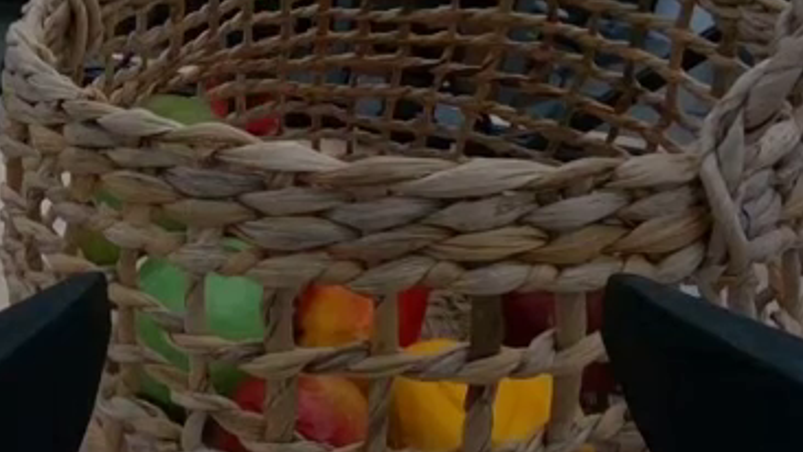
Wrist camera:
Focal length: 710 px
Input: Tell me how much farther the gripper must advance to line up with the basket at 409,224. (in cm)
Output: 4
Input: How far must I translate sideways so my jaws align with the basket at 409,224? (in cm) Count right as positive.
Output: 1
